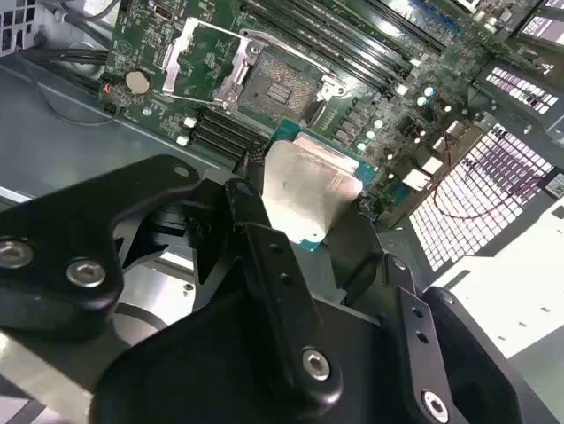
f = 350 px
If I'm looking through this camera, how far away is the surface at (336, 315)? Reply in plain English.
The estimated depth of the surface at (336, 315) from the camera is 8.7 cm.
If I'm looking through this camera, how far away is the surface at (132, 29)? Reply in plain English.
The estimated depth of the surface at (132, 29) from the camera is 28.3 cm.
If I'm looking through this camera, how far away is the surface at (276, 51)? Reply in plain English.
The estimated depth of the surface at (276, 51) from the camera is 28.8 cm.
